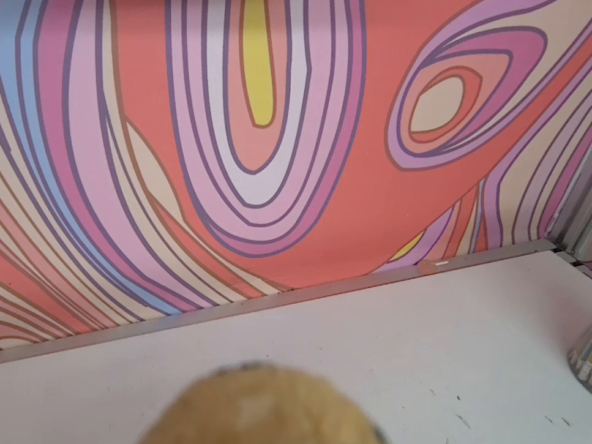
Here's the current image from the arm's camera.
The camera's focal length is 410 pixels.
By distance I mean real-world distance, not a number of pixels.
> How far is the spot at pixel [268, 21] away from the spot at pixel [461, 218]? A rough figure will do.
14 inches
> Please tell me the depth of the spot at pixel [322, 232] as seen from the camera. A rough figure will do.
19 inches
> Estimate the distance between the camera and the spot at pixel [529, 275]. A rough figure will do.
21 inches
